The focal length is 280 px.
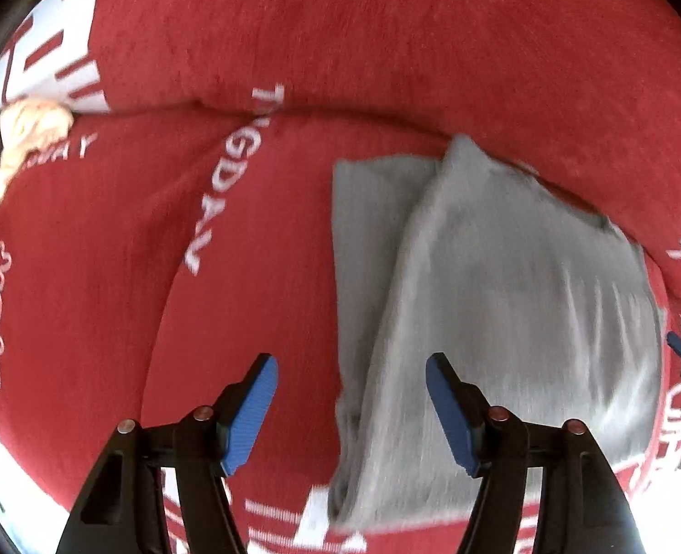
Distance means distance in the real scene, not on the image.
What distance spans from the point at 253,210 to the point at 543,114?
0.23 metres

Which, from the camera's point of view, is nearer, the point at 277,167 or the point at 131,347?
the point at 131,347

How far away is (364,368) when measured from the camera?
152mm

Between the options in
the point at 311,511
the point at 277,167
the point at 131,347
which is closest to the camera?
the point at 311,511

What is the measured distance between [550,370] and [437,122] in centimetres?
21.4

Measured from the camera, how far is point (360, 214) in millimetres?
183

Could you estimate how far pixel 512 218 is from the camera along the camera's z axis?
0.20 m

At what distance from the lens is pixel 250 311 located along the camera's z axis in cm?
18.1

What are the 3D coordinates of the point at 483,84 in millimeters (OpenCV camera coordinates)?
(97, -133, 142)

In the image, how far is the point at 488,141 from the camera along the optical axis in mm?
201

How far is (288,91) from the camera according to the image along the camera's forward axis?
0.648ft

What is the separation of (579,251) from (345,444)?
277mm

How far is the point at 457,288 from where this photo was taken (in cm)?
17.9

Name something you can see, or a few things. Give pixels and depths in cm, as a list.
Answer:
- red cover [395,41]: 13.5 cm

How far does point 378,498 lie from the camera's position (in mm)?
128

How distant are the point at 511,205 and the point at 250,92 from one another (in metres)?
0.25

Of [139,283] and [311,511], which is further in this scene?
[139,283]

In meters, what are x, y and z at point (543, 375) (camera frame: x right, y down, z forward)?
(0.142, 0.069, 0.152)
